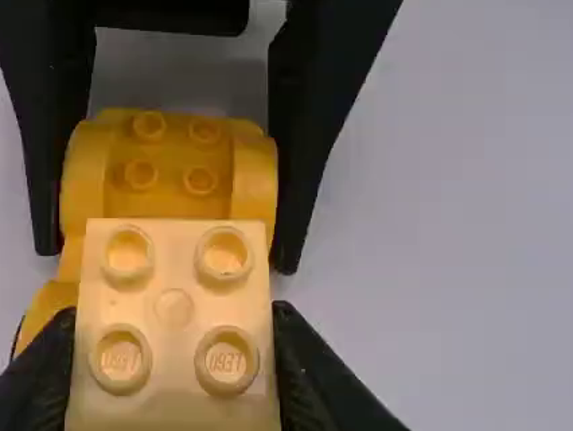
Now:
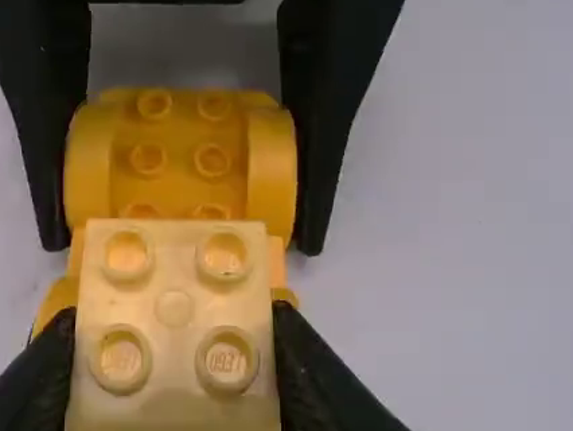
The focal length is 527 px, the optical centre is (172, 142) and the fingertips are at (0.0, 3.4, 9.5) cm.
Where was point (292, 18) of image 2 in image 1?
[281, 54]
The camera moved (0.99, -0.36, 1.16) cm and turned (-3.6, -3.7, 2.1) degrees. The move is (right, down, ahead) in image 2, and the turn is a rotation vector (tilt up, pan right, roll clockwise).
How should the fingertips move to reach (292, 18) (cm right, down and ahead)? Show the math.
In image 1: (281, 54)
Lens distortion: small
Without the rotation = (281, 54) rotated by (3.6, 3.7, -2.1) degrees = (315, 13)
Disparity in x = 315 - 292 = 23 px
Pixels from centre = 315 - 172 = 143 px
Depth = (focal length * move right - pixels from centre * move ahead) / disparity = (527 * 0.99 - 143 * 1.16) / 23 = (521.73 - 165.88) / 23 = 355.85 / 23 = 15.5 cm
Right of the camera = (x - centre x) * depth / focal length = (292 - 172) * 15.5 / 527 = 3.5 cm
Down from the camera = (y - centre y) * depth / focal length = (18 - 142) * 15.5 / 527 = -3.6 cm
From the fingertips = (right, down, depth) - fingertips = (3.5, -3.6, 15.5) - (0.0, 3.4, 9.5) = (3.5, -7.0, 6.0) cm
Would the fingertips close on that exact spot? no
